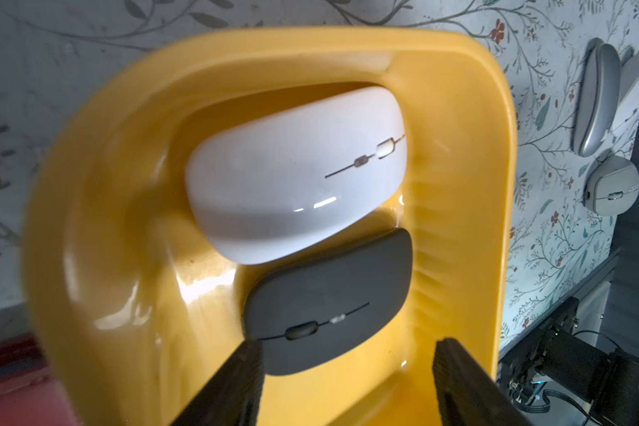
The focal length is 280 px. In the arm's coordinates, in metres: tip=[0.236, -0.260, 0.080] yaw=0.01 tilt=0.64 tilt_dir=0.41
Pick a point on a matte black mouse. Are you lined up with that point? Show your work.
Matte black mouse: pixel (319, 305)
Going straight down, the gripper lands at: (295, 295)
Offset right in the image ≈ 0.011 m
Offset up in the image ≈ -0.007 m
Image right, in the arm's axes = (cos(yaw), sin(yaw)) = (cos(0.01), sin(0.01)) = (1.000, 0.010)
Image up, in the arm's axes = (-sin(yaw), cos(yaw)) = (-0.010, 1.000)
Move = offset right × image right + offset up × image up = 0.011 × (1.000, 0.010) + (-0.007) × (-0.010, 1.000) = (0.011, -0.007) m
New position = tip + move = (0.236, -0.260) + (0.011, -0.007) = (0.247, -0.267) m
Distance to move = √(0.011² + (-0.007)²) = 0.013 m
Lined up (within 0.02 m)? 0.013 < 0.02, so yes
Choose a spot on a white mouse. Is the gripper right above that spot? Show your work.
White mouse: pixel (285, 178)
Going straight down, the gripper lands at: (295, 295)
Offset right in the image ≈ -0.002 m
Offset up in the image ≈ 0.052 m
Image right, in the arm's axes = (cos(yaw), sin(yaw)) = (cos(0.01), sin(0.01)) = (1.000, 0.010)
Image up, in the arm's axes = (-sin(yaw), cos(yaw)) = (-0.010, 1.000)
Move = offset right × image right + offset up × image up = -0.002 × (1.000, 0.010) + 0.052 × (-0.010, 1.000) = (-0.003, 0.052) m
New position = tip + move = (0.236, -0.260) + (-0.003, 0.052) = (0.233, -0.208) m
Distance to move = √((-0.003)² + 0.052²) = 0.052 m
Lined up (within 0.02 m)? 0.052 ≥ 0.02, so no
